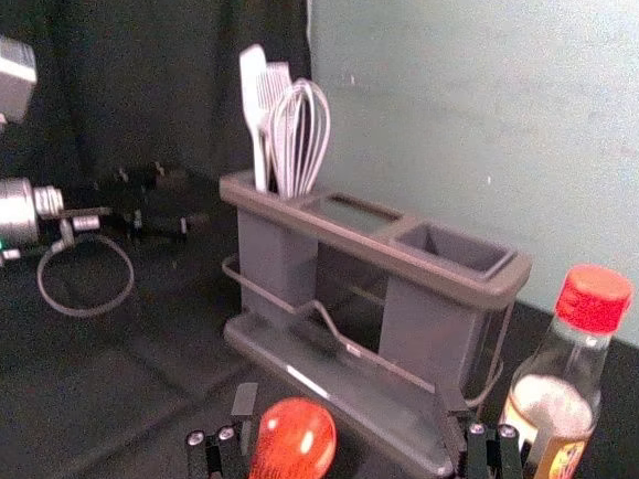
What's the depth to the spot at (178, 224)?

41.2 cm

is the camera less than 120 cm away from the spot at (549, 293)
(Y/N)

Y

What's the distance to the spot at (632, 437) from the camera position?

34.2 cm

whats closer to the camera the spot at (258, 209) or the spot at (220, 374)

the spot at (258, 209)

